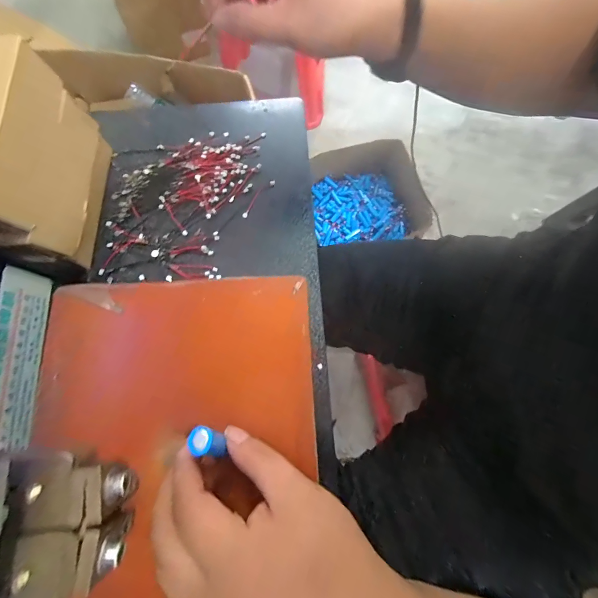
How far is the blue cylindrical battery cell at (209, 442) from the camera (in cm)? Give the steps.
Edges: (186, 442), (226, 442)
Physical size ≈ 2.5 cm
Size in pixels = 226 − 186 = 40 px
Focal length ≈ 340 px
Depth = focal length × physical size ÷ size in pixels = 340 × 2.5 ÷ 40 = 21.2 cm
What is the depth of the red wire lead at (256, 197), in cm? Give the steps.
Edges: (274, 180), (242, 217)
Physical size ≈ 6.1 cm
Size in pixels = √((274 − 242)² + (217 − 180)²) = 49 px
Depth = focal length × physical size ÷ size in pixels = 340 × 6.1 ÷ 49 = 42.3 cm
